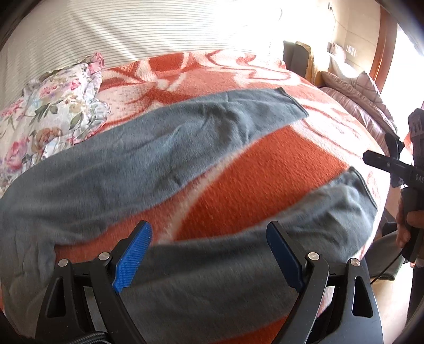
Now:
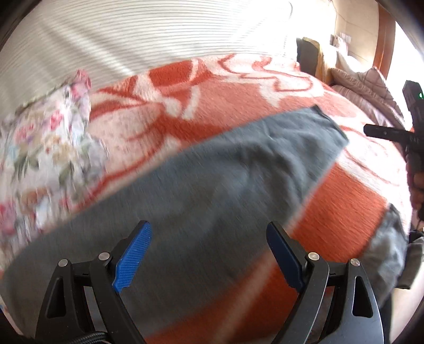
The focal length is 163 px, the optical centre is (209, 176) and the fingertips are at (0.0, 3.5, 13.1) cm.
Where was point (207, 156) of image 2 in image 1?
[177, 110]
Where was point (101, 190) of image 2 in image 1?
[100, 130]
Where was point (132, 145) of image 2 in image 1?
[128, 107]
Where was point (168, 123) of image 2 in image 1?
[157, 93]
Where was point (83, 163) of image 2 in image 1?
[91, 115]
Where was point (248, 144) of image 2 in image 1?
[208, 103]
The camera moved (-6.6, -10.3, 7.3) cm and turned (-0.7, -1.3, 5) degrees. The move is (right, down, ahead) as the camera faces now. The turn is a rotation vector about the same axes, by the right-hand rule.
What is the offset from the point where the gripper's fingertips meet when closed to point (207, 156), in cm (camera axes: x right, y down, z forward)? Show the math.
Same point in image 1: (177, 110)
Lens distortion: too large to triangulate
Estimated depth ≈ 23.5 cm
Right of the camera = (x - centre x) · depth / focal length = (207 - 209) · 23.5 / 163 = -0.3 cm
Down from the camera = (y - centre y) · depth / focal length = (156 - 176) · 23.5 / 163 = -2.9 cm
From the fingertips = (right, down, depth) - fingertips = (-0.3, -2.9, 23.5) - (0.0, 3.5, 13.1) = (-0.3, -6.4, 10.4) cm
Would the fingertips close on that exact spot? no
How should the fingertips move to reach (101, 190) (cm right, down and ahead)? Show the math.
Same point in image 1: (100, 130)
Lens distortion: too large to triangulate
Estimated depth ≈ 22.1 cm
Right of the camera ≈ -17.3 cm
Down from the camera ≈ 2.3 cm
From the fingertips = (right, down, depth) - fingertips = (-17.3, 2.3, 22.1) - (0.0, 3.5, 13.1) = (-17.3, -1.2, 9.0) cm
Would the fingertips close on that exact spot? no
